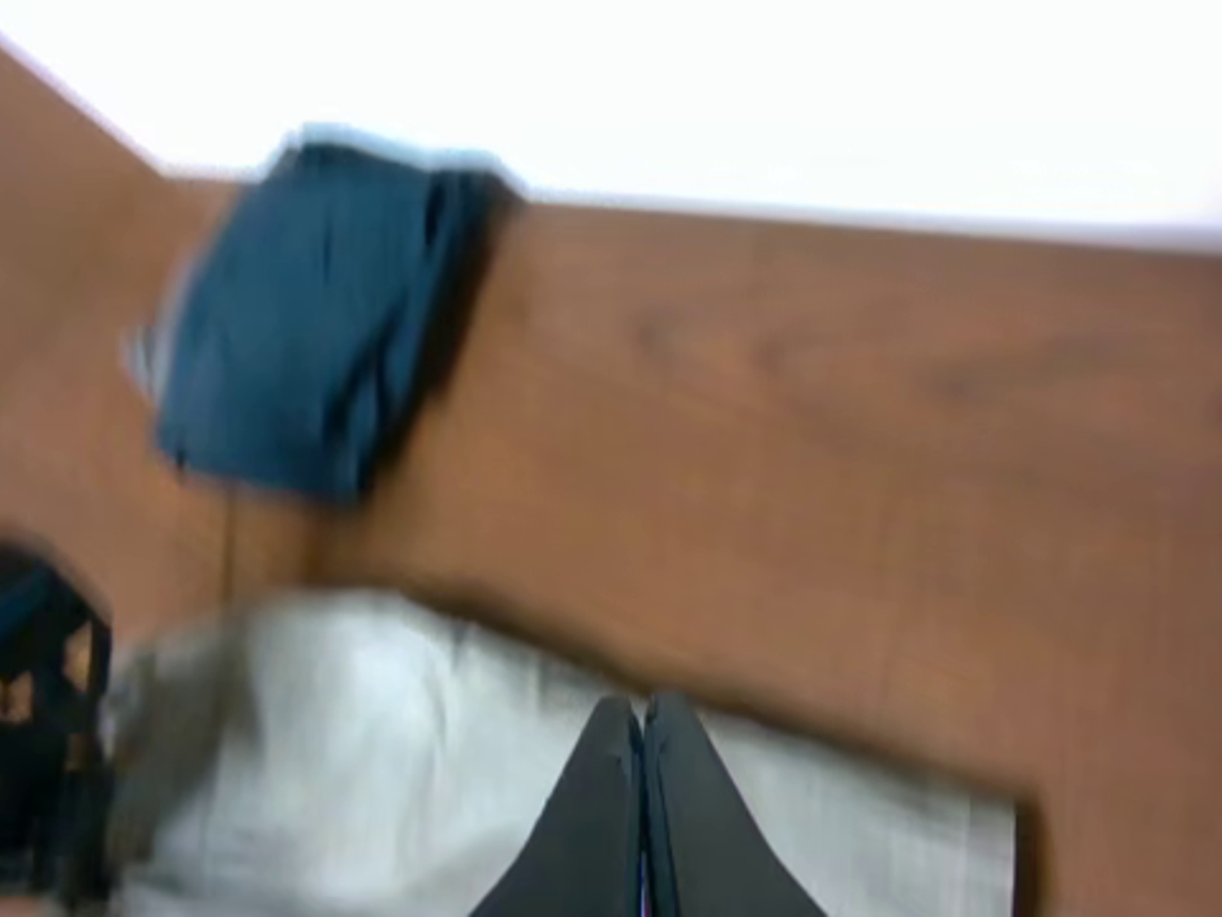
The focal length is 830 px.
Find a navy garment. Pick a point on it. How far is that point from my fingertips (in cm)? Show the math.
Where the fingertips would meet: pixel (634, 758), depth: about 9.5 cm
Navy garment: pixel (319, 291), depth: about 61.7 cm
Forward = object depth - fingertip depth = 61.7 - 9.5 = 52.2 cm
Right of the fingertips: about -23.7 cm
Down from the fingertips: about -15.7 cm
Straight-line distance = sqrt(forward^2 + right^2 + down^2) = sqrt(52.2^2 + (-23.7)^2 + (-15.7)^2) = 59.4 cm
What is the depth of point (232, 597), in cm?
61.1
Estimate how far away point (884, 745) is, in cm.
38.9
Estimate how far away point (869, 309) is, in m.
0.484
